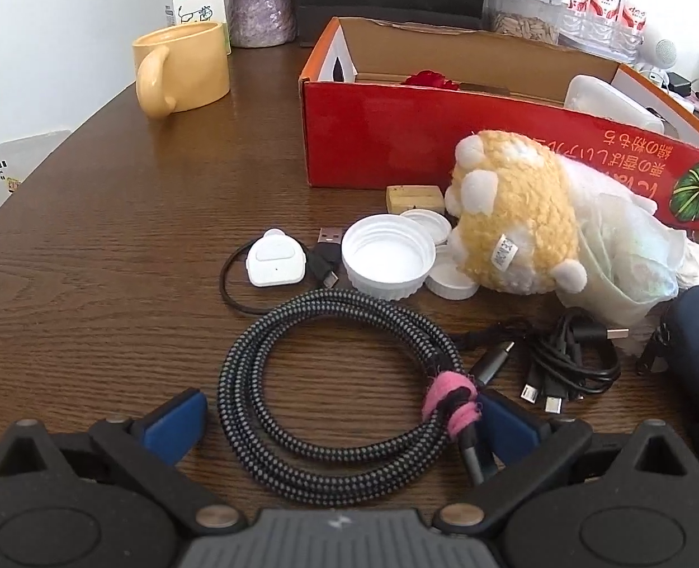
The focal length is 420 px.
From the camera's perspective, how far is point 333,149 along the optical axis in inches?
9.21

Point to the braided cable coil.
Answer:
(337, 382)

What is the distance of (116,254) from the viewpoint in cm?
21.5

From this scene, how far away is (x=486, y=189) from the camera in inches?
6.14

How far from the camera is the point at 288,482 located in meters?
0.12

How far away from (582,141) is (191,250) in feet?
0.77

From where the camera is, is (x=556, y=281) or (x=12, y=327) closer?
(x=556, y=281)

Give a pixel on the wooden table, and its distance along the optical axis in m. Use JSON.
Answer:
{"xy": [81, 265], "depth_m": 0.209}

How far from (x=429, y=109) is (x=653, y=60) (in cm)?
64.6

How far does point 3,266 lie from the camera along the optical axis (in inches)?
8.24

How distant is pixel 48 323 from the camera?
0.18 m

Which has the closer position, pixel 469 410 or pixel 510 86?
pixel 469 410

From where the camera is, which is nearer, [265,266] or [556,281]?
[556,281]

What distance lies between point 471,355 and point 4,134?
1144 mm

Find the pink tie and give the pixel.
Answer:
(447,382)

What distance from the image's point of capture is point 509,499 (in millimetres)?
63

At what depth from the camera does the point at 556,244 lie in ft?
0.49

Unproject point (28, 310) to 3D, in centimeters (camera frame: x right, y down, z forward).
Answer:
(-18.1, 1.4, 18.4)

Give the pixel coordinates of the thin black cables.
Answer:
(567, 359)

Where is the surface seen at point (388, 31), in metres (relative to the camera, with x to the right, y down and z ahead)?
(0.040, -0.256, 0.367)

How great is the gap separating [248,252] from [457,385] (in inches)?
5.12
